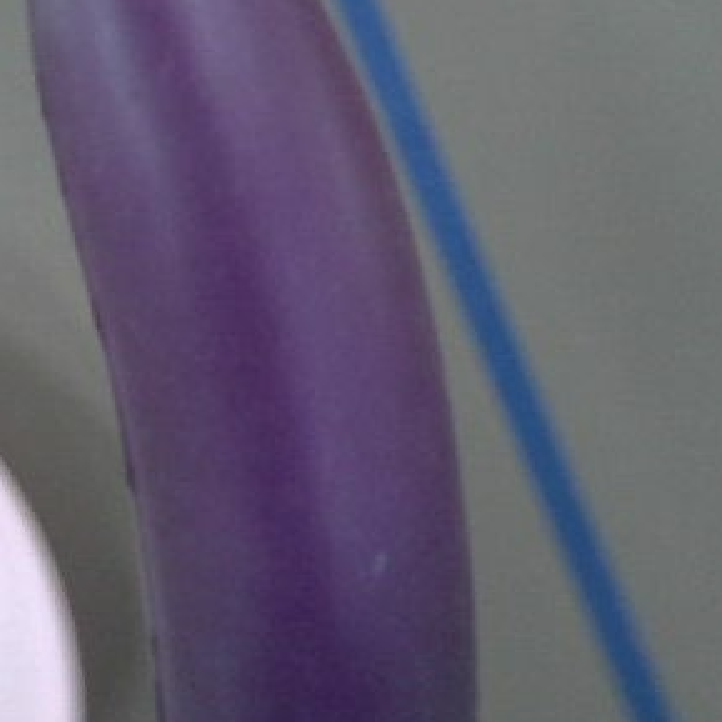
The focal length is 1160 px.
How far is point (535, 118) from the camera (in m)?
0.284
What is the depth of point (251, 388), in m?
0.118
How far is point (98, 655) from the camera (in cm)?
29.3
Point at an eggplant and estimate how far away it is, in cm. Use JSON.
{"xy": [243, 236], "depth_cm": 12.1}
